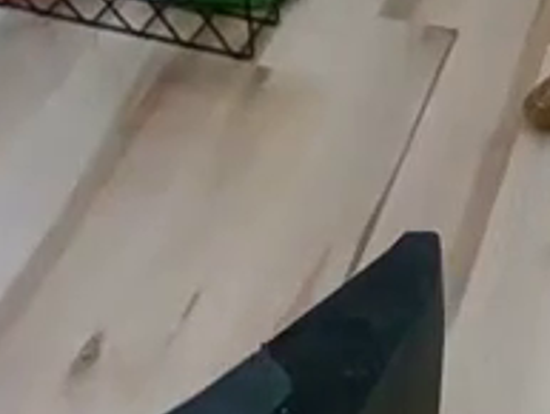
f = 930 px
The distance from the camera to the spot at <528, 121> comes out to 38.8cm.
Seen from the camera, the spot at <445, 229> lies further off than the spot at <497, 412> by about 4.9cm.
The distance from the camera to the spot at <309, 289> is 36.4cm.
